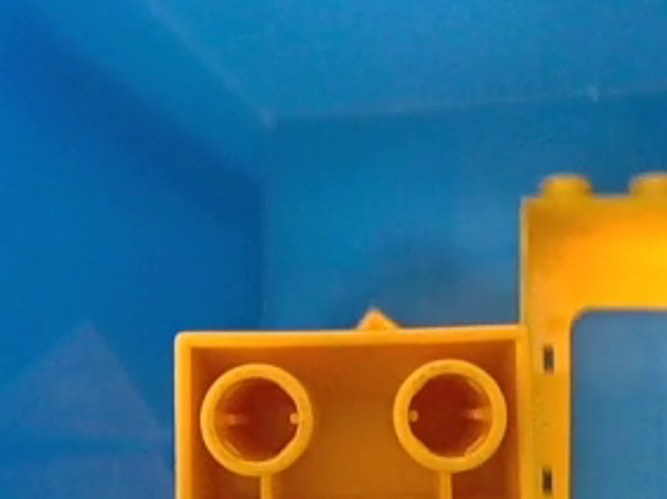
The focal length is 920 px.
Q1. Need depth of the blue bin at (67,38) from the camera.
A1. 138 millimeters

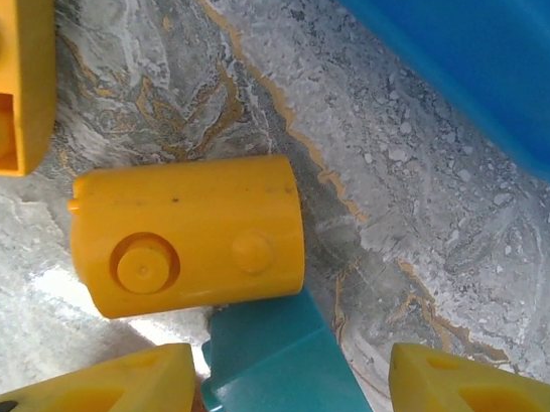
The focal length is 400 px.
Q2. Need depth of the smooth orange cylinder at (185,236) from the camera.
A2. 78 millimeters

